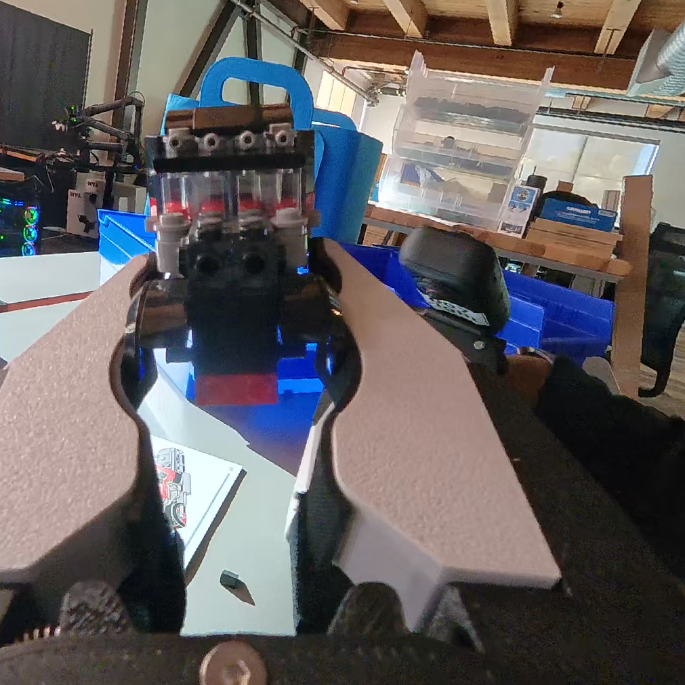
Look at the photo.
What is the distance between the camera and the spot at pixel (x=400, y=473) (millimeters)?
79 millimeters

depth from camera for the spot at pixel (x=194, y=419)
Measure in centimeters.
40.0 centimeters

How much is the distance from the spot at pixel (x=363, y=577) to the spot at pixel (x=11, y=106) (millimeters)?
4892 millimeters

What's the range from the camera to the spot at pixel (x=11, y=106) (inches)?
147.6 inches

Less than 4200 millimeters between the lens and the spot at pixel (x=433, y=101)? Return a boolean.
true

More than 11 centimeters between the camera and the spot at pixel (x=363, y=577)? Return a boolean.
false

